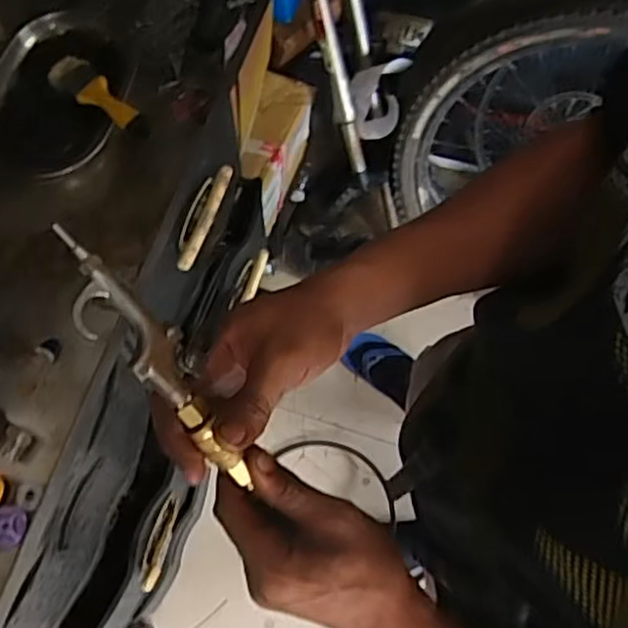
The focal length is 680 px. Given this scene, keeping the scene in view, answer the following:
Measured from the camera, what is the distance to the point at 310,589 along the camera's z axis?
0.374 m

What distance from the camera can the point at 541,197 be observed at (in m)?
0.433

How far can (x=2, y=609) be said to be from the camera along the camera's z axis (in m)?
0.547

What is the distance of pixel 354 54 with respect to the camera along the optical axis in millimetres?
1397

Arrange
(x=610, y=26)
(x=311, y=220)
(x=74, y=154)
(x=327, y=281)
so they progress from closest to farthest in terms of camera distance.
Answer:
(x=327, y=281), (x=74, y=154), (x=610, y=26), (x=311, y=220)

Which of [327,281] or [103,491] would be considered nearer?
[327,281]

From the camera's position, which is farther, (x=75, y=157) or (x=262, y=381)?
(x=75, y=157)

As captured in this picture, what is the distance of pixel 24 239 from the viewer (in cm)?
65.7

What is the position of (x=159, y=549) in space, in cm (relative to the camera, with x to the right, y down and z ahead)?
(-20.0, 30.4, 88.0)

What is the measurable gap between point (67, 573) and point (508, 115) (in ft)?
4.371

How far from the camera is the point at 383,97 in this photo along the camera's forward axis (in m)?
1.389

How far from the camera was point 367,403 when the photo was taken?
1.453m

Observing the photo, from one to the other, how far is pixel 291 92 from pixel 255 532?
99.4 cm

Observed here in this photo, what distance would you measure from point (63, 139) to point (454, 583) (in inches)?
22.40

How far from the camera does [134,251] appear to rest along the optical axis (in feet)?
2.173

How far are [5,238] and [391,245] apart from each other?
1.379 ft

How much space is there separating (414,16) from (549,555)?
1.315 m

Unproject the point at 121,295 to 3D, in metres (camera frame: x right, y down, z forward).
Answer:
(-0.102, -0.010, 0.356)

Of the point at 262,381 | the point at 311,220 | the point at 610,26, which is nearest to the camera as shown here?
the point at 262,381

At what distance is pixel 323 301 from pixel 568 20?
2.956 feet

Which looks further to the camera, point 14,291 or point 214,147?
point 214,147

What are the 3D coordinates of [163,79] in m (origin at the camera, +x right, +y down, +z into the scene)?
(-0.164, -0.255, 0.733)

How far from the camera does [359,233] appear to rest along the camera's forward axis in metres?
1.560
